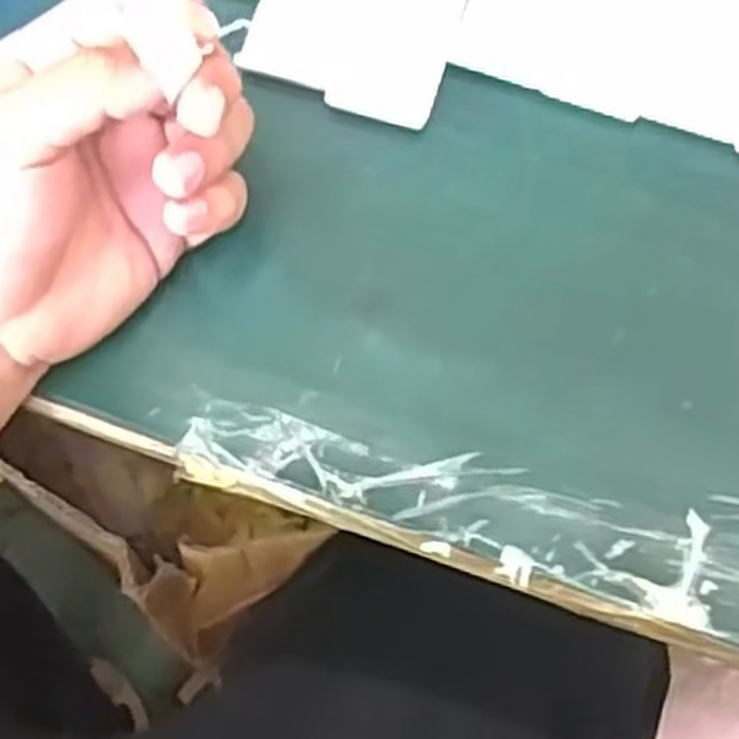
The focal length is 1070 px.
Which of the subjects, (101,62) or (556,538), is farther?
(556,538)

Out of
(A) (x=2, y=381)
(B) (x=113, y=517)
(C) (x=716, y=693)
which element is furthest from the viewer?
(B) (x=113, y=517)

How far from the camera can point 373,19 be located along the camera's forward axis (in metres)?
0.44

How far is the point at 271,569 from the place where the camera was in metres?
0.58

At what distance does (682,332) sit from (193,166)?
189 millimetres

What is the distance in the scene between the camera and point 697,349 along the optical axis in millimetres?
400

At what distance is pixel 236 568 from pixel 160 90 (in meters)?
0.32

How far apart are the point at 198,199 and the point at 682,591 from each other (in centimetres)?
21.1

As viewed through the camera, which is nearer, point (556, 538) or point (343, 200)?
point (556, 538)

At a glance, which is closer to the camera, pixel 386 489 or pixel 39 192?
pixel 39 192

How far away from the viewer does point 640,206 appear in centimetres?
41.6

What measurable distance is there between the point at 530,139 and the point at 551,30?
0.164 ft

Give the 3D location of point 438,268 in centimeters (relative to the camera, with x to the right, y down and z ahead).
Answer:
(2.6, -3.7, 40.8)

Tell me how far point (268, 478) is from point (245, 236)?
0.307ft

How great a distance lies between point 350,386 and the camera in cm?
39.6

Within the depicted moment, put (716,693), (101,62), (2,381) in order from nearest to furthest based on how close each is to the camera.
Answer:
(101,62), (2,381), (716,693)

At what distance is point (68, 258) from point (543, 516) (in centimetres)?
18.5

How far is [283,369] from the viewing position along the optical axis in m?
0.40

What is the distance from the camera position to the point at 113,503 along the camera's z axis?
0.83 m

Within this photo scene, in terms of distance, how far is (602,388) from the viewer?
0.40 metres

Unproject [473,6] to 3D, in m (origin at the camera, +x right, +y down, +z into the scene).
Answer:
(0.042, -0.144, 0.442)

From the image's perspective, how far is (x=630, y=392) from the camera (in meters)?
0.39

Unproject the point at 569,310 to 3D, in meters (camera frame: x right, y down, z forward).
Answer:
(0.075, -0.022, 0.405)
